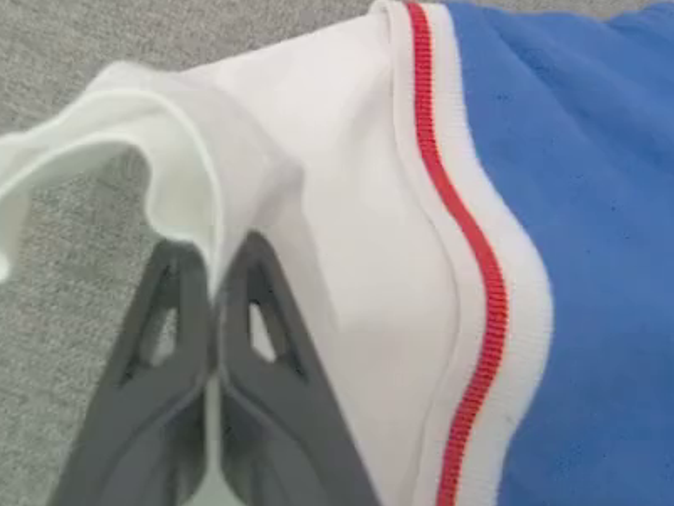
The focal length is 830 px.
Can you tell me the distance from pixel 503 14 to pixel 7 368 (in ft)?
0.42

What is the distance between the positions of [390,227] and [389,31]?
0.04 m

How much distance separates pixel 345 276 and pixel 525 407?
0.132 feet

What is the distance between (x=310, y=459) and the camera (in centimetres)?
7.2

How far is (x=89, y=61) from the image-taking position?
0.532 feet

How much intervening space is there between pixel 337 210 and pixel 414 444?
0.139ft

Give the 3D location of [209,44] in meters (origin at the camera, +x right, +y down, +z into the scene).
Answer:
(-0.027, -0.044, 0.172)

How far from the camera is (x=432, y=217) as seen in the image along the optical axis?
6.39 inches

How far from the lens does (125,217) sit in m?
0.15

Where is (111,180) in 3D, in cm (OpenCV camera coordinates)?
(-4.3, -1.3, 15.5)

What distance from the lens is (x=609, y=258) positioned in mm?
173

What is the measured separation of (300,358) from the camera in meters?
0.08

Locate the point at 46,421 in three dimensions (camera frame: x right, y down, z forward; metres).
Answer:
(-0.049, 0.028, 0.141)

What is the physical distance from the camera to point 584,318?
16.5cm

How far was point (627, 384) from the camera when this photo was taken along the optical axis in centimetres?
16.8

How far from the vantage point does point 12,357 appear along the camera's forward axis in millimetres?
142

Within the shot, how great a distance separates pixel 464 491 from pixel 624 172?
0.253 feet
